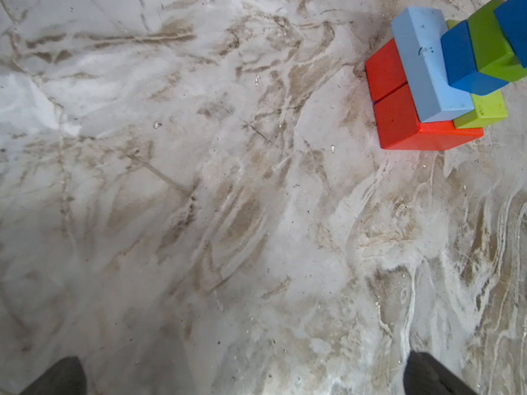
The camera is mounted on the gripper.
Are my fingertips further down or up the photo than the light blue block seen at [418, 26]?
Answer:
down
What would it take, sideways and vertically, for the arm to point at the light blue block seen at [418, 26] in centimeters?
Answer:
right by 9.9cm, up by 8.4cm
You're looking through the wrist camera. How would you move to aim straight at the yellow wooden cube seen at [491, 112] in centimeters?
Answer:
right by 14.7cm, up by 4.1cm
